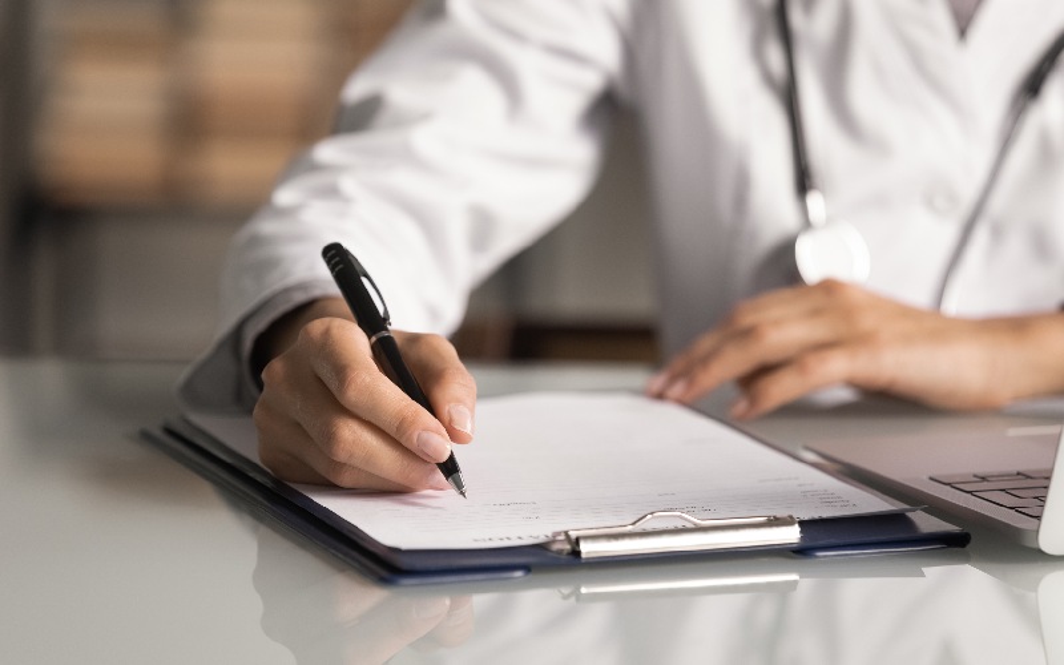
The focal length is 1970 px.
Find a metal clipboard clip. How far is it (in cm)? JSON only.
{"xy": [677, 535], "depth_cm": 76.5}
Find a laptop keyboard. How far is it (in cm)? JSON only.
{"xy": [1006, 488], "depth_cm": 86.2}
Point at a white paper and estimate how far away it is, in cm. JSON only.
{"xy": [585, 472], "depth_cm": 87.7}
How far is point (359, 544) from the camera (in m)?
0.772
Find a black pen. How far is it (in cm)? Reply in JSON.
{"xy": [381, 335], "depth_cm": 87.9}
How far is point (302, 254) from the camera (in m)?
1.077
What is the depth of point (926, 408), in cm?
114.7
